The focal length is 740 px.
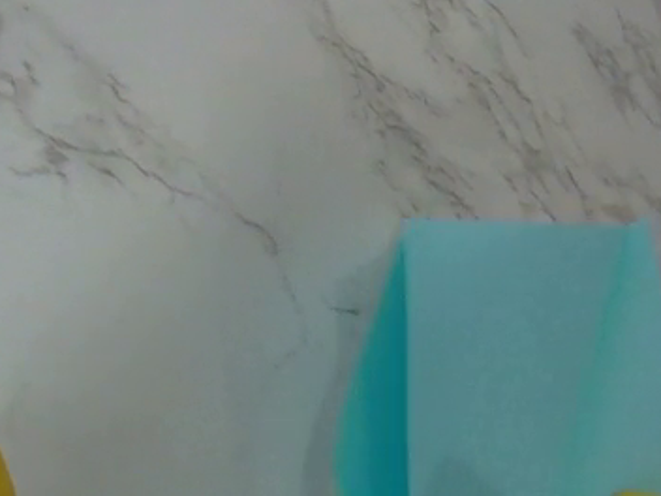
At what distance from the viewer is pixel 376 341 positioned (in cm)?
24.8

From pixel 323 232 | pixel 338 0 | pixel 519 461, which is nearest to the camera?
pixel 519 461

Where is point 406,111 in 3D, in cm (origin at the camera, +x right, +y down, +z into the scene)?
(2.9, -5.1, 27.8)

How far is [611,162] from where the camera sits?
1.233 feet

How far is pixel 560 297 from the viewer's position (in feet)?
0.678

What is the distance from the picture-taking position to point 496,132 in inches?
12.36

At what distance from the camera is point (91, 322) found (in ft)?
0.619

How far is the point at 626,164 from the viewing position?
0.386 m

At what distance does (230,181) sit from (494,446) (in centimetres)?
10.8

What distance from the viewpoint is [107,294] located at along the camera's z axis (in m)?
0.193

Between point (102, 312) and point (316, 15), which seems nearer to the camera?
point (102, 312)

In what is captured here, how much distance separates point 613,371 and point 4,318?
0.161 metres

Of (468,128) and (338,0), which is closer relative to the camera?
(338,0)

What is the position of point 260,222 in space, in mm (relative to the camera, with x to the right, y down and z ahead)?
(-21, -8, 227)

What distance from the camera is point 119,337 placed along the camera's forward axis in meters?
0.193

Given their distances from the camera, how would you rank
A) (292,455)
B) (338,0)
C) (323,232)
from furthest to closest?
(338,0)
(323,232)
(292,455)

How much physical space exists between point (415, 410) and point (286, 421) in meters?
0.046

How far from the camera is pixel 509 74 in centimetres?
32.7

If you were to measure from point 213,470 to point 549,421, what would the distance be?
0.094m

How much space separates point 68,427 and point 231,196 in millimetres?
80

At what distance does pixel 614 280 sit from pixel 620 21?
249 mm

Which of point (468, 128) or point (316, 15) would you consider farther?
point (468, 128)

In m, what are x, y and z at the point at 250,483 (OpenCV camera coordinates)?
(-0.023, 0.068, 0.212)
